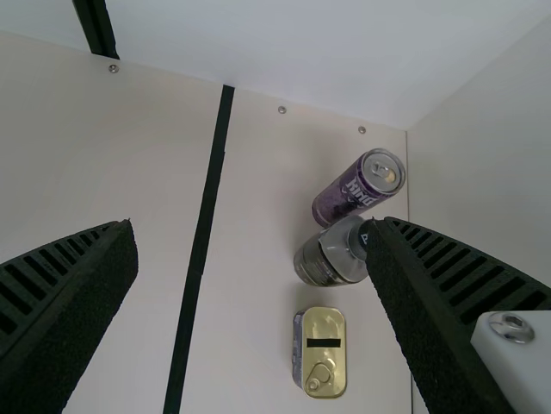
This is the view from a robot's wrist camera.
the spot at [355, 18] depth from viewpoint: 15.8 inches
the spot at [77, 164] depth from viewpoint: 17.2 inches
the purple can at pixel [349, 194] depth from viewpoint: 15.4 inches
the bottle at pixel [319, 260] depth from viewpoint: 14.8 inches
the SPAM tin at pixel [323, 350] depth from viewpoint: 15.7 inches
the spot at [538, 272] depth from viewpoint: 12.9 inches
